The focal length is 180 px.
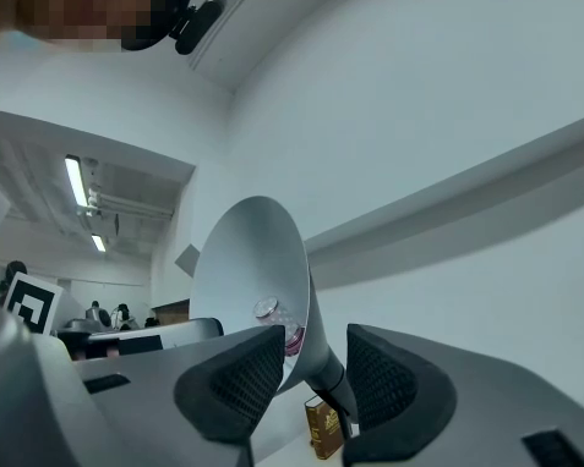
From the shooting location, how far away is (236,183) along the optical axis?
991 millimetres

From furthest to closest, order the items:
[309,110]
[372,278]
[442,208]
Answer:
[309,110], [372,278], [442,208]

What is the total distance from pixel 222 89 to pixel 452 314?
86.23 inches

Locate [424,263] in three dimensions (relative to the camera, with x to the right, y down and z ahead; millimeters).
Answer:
(364, 84, 433)

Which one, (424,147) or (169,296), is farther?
(169,296)

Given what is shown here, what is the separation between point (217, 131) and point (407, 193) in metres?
1.426

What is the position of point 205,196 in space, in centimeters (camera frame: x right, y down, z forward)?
(-47.8, -20.2, 97.6)

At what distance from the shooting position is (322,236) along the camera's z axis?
1.808 ft

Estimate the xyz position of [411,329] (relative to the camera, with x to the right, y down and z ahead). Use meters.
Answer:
(0.332, 0.275, 0.422)

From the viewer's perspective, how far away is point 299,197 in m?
0.610

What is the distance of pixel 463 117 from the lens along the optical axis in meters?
0.270

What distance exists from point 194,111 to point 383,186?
148.8cm

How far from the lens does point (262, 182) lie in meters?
0.795

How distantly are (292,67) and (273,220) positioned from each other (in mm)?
1158

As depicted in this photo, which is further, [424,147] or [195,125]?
[195,125]

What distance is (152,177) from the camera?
259.0 cm

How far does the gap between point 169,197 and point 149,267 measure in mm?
3399

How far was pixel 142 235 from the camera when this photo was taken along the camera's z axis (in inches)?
165.19

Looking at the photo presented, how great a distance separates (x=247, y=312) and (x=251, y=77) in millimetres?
1823

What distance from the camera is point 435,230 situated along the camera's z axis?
0.424 metres

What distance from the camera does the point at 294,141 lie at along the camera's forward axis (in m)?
0.685

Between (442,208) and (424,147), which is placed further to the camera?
(442,208)

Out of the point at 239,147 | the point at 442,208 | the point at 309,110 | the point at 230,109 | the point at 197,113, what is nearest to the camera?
the point at 442,208
